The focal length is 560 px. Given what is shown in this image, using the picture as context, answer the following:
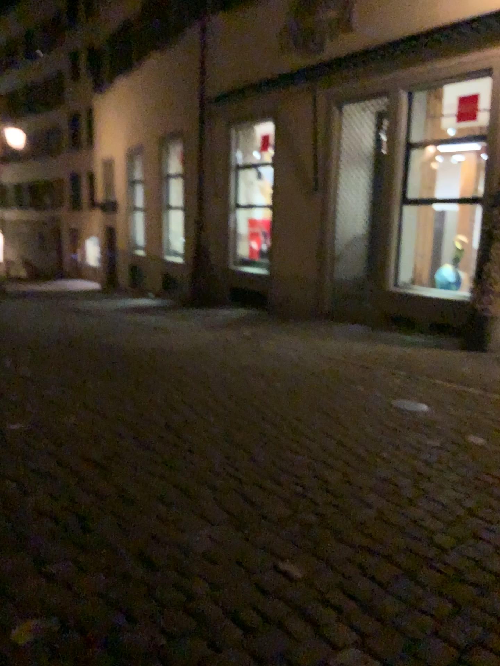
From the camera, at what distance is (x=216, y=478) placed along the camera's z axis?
3168mm

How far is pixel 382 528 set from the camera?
2.71 metres

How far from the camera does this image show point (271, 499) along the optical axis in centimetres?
294

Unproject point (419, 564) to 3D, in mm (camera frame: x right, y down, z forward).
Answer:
(734, 1031, 2412)

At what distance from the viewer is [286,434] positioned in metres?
3.98

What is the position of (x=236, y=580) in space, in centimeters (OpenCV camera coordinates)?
(-5, 101, 222)

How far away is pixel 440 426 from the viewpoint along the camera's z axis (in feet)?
14.2

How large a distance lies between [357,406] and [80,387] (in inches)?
88.9

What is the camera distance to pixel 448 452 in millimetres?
3848

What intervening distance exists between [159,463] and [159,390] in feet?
4.40

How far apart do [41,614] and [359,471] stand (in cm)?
200

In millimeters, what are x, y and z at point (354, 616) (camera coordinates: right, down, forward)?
(383, 1059, 2035)

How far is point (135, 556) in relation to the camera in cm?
236

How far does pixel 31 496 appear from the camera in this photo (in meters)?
2.83

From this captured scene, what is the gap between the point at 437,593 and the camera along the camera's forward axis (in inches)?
87.2

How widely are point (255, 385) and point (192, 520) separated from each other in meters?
2.30

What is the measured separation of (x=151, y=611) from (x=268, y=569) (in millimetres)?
527
